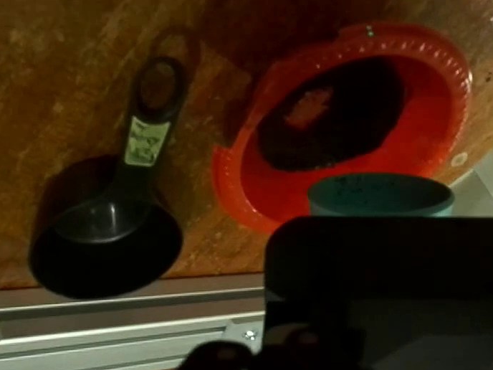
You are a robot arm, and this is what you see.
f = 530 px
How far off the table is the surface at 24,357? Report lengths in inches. 1.5 inches
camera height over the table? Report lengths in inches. 8.7 inches
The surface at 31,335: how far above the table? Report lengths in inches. 1.4 inches
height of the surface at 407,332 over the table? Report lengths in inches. 7.0 inches
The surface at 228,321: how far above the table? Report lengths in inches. 1.6 inches
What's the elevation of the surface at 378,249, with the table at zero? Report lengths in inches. 6.0 inches
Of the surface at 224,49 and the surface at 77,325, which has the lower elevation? the surface at 224,49
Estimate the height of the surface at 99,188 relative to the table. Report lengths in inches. 1.3 inches
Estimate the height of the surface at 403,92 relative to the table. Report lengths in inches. 0.7 inches
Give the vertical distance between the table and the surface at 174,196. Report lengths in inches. 0.0 inches
